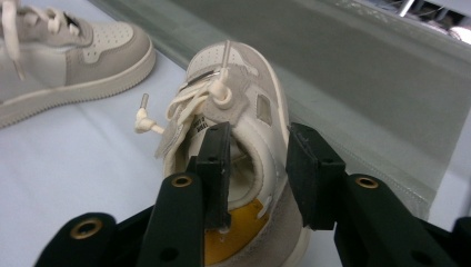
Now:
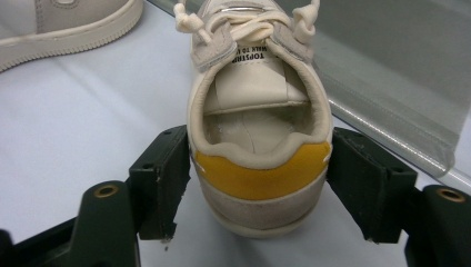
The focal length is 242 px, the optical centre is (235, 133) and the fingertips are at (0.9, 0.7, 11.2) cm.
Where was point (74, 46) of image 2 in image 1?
[94, 94]
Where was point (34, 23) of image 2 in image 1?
[64, 79]
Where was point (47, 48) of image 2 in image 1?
[71, 96]
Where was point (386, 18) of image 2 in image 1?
[375, 73]
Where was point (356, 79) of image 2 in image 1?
[340, 132]
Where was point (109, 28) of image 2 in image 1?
[125, 79]
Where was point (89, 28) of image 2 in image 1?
[108, 80]
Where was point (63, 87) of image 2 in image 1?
[81, 130]
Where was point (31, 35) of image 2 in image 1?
[60, 87]
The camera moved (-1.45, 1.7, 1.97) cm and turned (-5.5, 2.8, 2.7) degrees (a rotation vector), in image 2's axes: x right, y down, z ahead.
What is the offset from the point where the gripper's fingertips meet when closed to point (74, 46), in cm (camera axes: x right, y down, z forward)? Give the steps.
Match in image 1: (94, 94)
Lens distortion: small
Without the rotation = (94, 94) rotated by (5.5, -2.8, -2.7) degrees = (72, 75)
Shift in y = 75 - 46 = 29 px
Pixels from centre = 75 - 133 = -58 px
Depth = (focal length × move down - pixels from centre × move ahead) / shift = (242 × 1.7 - (-58) × 1.97) / 29 = (411.4 - (-114.26)) / 29 = 525.66 / 29 = 18.1 cm
Right of the camera = (x - centre x) × depth / focal length = (74 - 235) × 18.1 / 242 = -12.0 cm
Down from the camera = (y - centre y) × depth / focal length = (46 - 133) × 18.1 / 242 = -6.5 cm
From the fingertips = (right, down, depth) - fingertips = (-12.0, -6.5, 18.1) - (0.9, 0.7, 11.2) = (-12.9, -7.2, 6.9) cm
If I closed now, would that point be between the fingertips? no
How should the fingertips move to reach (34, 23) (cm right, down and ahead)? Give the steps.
Match in image 1: (64, 79)
Lens distortion: small
Without the rotation = (64, 79) rotated by (5.5, -2.8, -2.7) degrees = (38, 60)
Shift in y = 60 - 23 = 37 px
Pixels from centre = 60 - 133 = -73 px
Depth = (focal length × move down - pixels from centre × move ahead) / shift = (242 × 1.7 - (-73) × 1.97) / 37 = (411.4 - (-143.81)) / 37 = 555.21 / 37 = 15.0 cm
Right of the camera = (x - centre x) × depth / focal length = (34 - 235) × 15.0 / 242 = -12.5 cm
Down from the camera = (y - centre y) × depth / focal length = (23 - 133) × 15.0 / 242 = -6.8 cm
From the fingertips = (right, down, depth) - fingertips = (-12.5, -6.8, 15.0) - (0.9, 0.7, 11.2) = (-13.4, -7.5, 3.8) cm
If I closed now, would that point be between the fingertips? no
